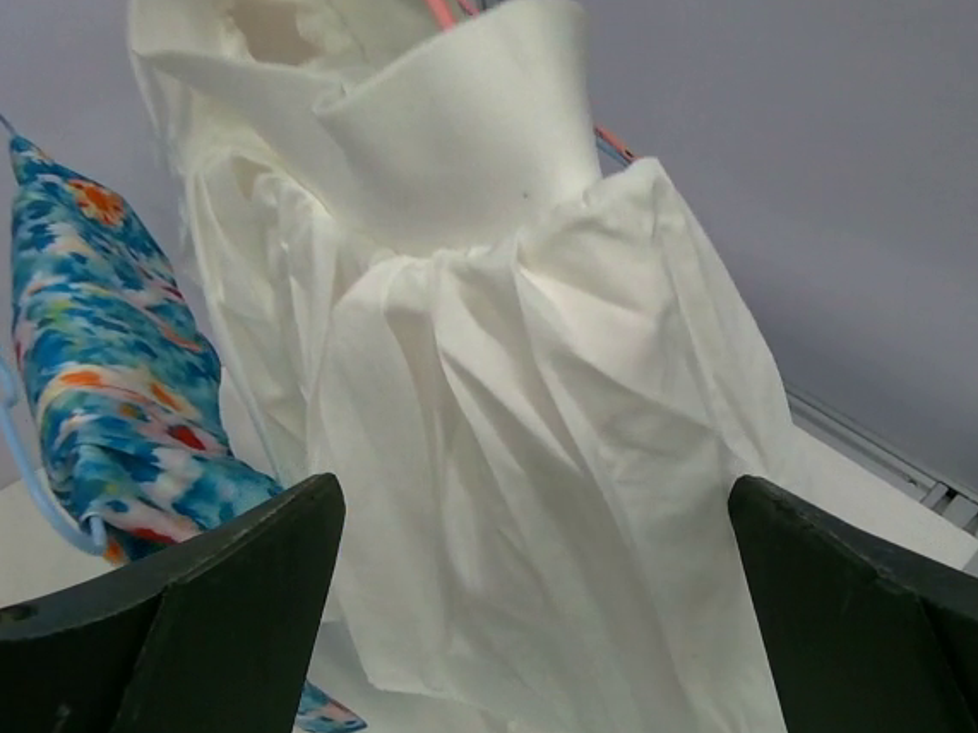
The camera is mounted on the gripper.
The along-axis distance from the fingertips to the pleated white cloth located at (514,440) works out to 12mm.
